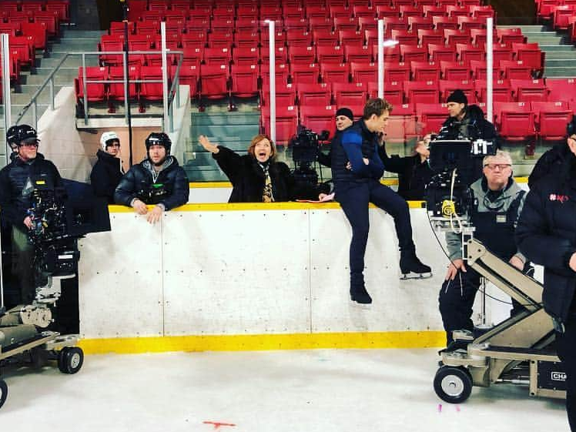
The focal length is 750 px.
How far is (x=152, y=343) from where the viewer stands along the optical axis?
18.0 feet

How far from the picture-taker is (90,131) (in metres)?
8.56

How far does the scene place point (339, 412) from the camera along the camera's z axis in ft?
13.5

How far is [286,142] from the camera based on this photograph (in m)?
6.17

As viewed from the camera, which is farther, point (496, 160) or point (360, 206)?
point (360, 206)

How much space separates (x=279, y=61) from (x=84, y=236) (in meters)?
2.99

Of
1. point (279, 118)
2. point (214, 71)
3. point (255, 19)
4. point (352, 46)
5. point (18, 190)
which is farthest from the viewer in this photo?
point (255, 19)

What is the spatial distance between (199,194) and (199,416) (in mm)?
2899

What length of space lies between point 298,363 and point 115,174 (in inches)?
88.0

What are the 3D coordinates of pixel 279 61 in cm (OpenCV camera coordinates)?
(-9, -150, 728)

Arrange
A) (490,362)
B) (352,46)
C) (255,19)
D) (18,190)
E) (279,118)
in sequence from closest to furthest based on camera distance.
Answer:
(490,362)
(18,190)
(279,118)
(352,46)
(255,19)

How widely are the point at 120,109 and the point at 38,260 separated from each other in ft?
12.2

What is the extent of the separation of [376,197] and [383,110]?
0.65 metres

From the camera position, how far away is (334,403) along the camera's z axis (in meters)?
4.28

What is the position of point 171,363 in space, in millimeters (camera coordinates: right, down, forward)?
(-806, 1015, 5205)

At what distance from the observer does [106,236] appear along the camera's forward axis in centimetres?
542

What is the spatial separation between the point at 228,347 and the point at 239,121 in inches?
85.8

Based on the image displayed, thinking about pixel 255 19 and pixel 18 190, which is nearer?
pixel 18 190

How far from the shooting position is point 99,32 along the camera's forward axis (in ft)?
45.5

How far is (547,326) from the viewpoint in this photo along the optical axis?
13.4 feet

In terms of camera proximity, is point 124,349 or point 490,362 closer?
point 490,362

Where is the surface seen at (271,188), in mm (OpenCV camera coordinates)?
(-128, -214, 5785)

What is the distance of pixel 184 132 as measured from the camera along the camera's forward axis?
6.92m
